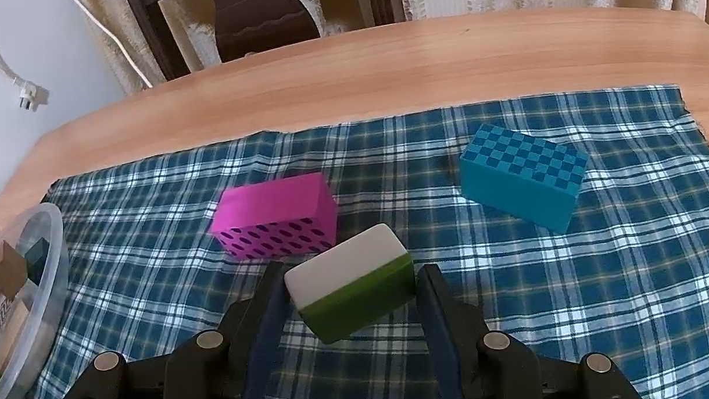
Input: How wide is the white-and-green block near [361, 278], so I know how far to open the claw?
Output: About 38 mm.
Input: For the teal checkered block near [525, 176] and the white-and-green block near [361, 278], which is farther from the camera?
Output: Probably the teal checkered block.
